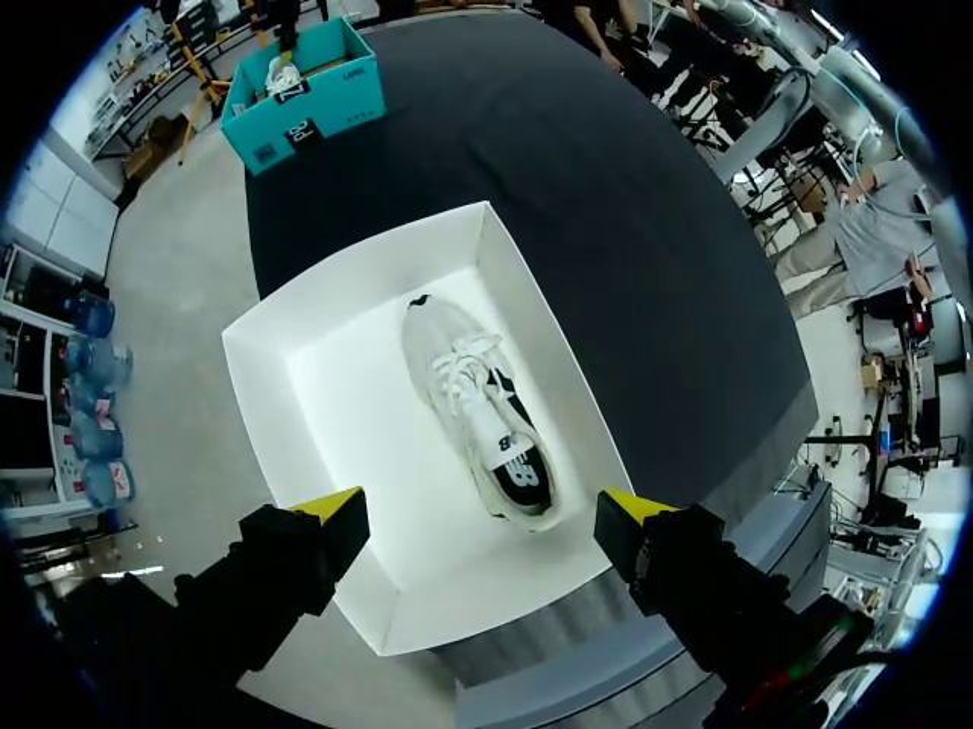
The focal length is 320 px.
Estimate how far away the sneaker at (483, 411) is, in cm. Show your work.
Actual size ~ 8.3 cm
Opposite edges: (445, 427), (518, 398)
Apparent size = sqrt((518 - 445)**2 + (427 - 398)**2) = 79 px
Depth = focal length * actual size / apparent size = 320 * 8.3 / 79 = 33.6 cm
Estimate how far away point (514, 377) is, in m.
0.406
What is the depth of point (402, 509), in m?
0.373
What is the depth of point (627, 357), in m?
0.430
